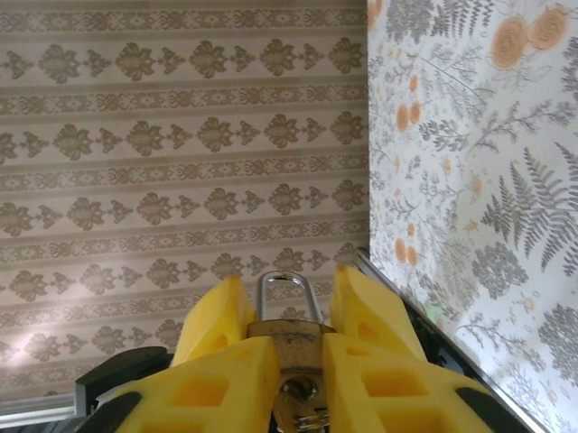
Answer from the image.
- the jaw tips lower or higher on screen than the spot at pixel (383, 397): higher
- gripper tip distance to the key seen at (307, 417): 0.019 meters
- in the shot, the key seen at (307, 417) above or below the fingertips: below
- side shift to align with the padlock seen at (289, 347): left 0.002 meters
